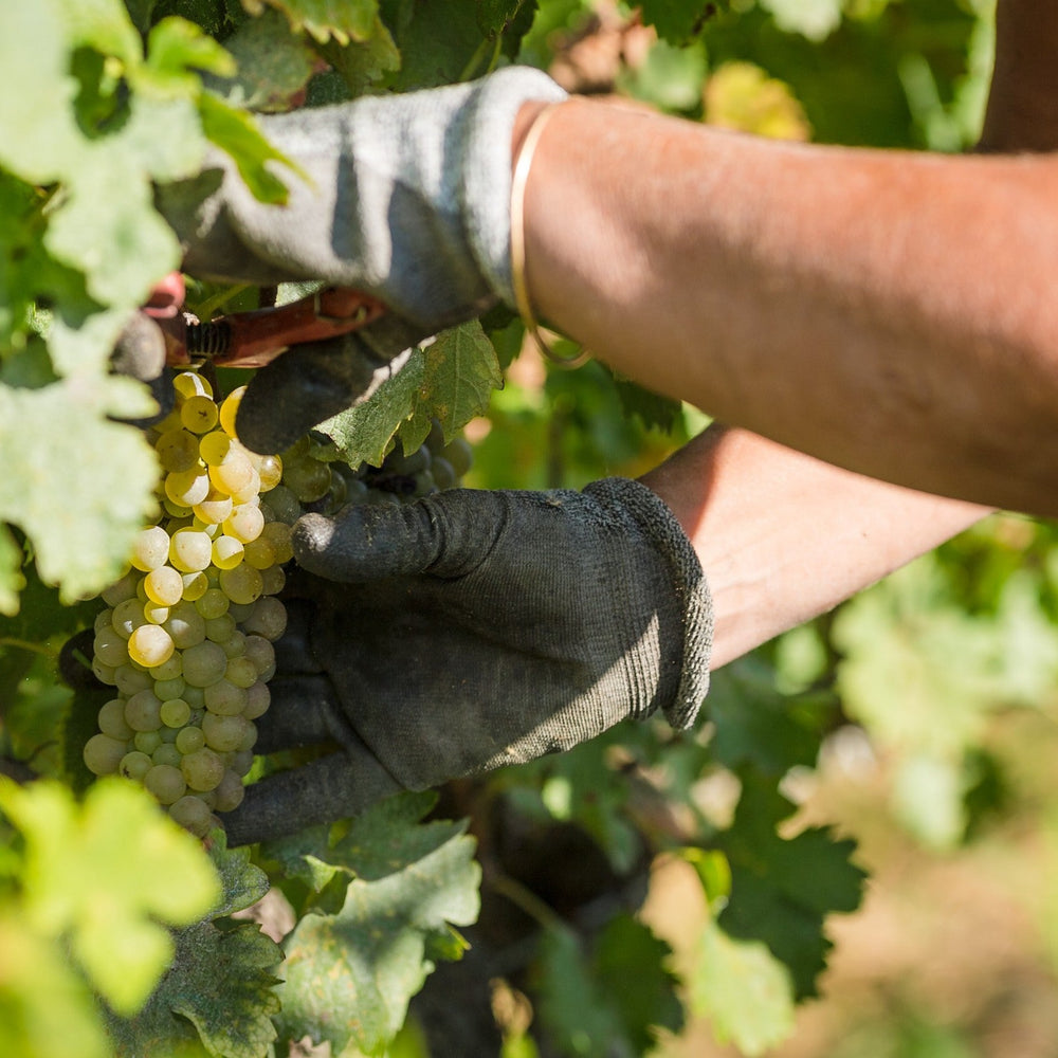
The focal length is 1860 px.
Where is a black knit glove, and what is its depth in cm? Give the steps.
Position in the image: (475, 643)
Edge pixels: (259, 724), (695, 559)
Size in the image = √((695 − 259)² + (724 − 559)²) = 466 px
Actual size ≈ 17.6 cm
Depth = focal length × actual size ÷ size in the image = 1860 × 17.6 ÷ 466 = 70.2 cm
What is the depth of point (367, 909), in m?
0.747
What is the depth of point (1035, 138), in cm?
77.3
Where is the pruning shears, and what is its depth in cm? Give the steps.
Position in the image: (268, 329)
Edge pixels: (166, 352), (384, 306)
Size in the image = √((384 − 166)² + (352 − 306)²) = 223 px
Actual size ≈ 6.8 cm
Depth = focal length × actual size ÷ size in the image = 1860 × 6.8 ÷ 223 = 56.7 cm
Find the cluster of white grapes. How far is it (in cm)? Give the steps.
Position in the image: (220, 597)
Edge pixels: (134, 778), (309, 435)
Size in the image = √((309 − 134)² + (778 − 435)²) = 385 px
Actual size ≈ 13.1 cm
Depth = focal length × actual size ÷ size in the image = 1860 × 13.1 ÷ 385 = 63.3 cm
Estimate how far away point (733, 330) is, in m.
0.529
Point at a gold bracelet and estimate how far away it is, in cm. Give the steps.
Position in the image: (522, 242)
Edge pixels: (532, 120), (547, 359)
Size in the image = √((547 − 532)² + (359 − 120)²) = 239 px
Actual size ≈ 6.9 cm
Depth = focal length × actual size ÷ size in the image = 1860 × 6.9 ÷ 239 = 53.7 cm
